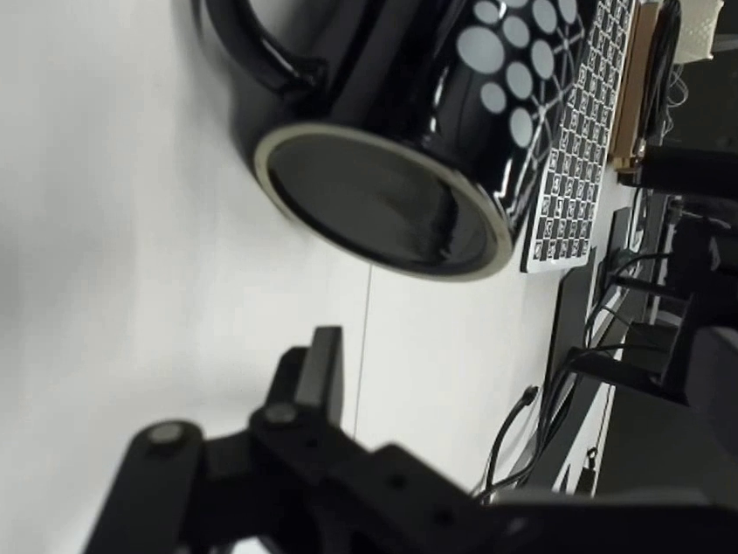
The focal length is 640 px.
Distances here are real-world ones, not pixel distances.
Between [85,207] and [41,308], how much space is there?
0.084ft

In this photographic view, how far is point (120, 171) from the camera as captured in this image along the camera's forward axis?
0.16 meters

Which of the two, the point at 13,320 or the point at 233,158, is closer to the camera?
the point at 13,320

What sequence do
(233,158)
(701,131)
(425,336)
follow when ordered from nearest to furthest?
(233,158)
(425,336)
(701,131)

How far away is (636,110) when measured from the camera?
0.83m

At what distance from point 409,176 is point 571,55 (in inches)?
2.66

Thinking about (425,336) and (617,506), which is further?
(425,336)

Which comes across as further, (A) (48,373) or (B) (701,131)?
(B) (701,131)

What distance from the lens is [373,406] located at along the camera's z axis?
13.22 inches

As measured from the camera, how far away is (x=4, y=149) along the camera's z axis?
0.450 ft

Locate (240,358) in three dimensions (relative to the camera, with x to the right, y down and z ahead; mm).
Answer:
(-44, 28, 224)

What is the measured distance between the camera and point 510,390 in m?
0.63

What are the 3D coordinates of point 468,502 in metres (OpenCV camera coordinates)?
(0.014, 0.031, 0.087)

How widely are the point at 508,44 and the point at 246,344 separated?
0.427 ft

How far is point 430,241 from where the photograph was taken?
21.9 cm

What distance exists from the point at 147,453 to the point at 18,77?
86 mm

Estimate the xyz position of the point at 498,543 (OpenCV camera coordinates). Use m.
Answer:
(0.016, 0.033, 0.078)

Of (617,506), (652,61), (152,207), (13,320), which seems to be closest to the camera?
(617,506)

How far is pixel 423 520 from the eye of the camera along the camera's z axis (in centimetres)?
8.4

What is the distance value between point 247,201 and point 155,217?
0.127 feet

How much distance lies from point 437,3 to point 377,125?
0.04 metres

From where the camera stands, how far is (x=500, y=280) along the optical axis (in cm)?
51.2

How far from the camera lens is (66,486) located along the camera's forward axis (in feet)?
0.56
